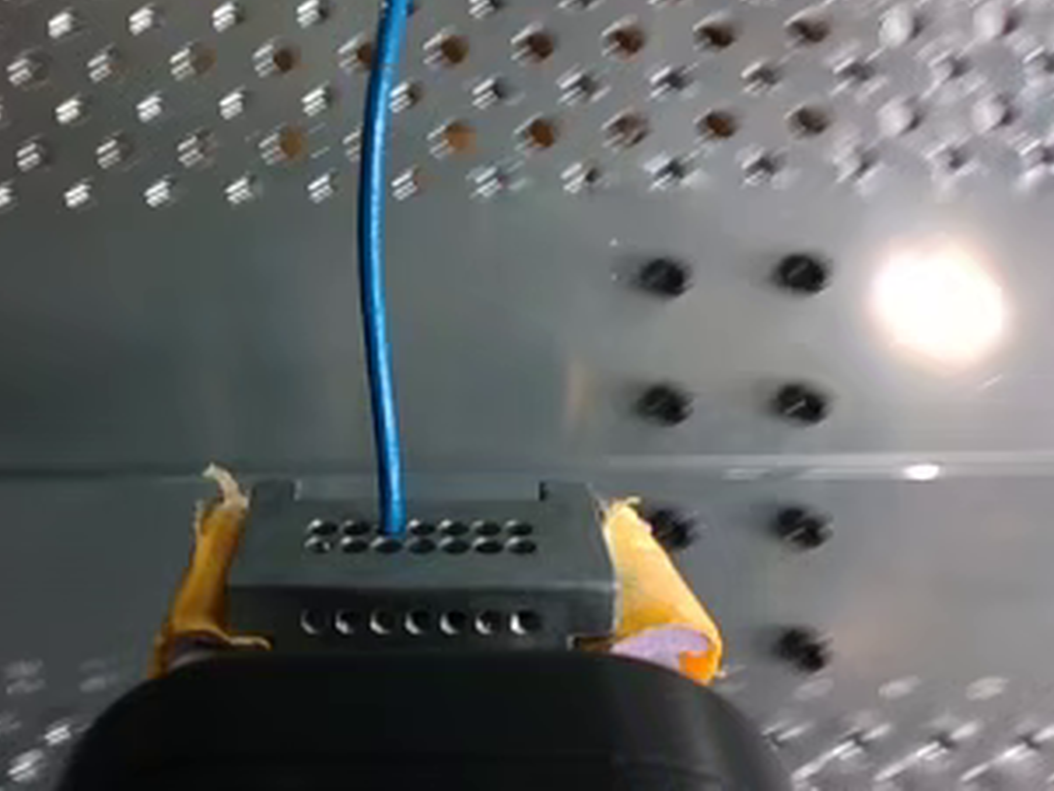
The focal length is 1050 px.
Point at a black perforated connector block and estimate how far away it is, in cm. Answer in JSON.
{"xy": [495, 579], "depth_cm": 10.9}
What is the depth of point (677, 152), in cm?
24.0
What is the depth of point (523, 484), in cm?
25.5
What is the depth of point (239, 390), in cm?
25.9
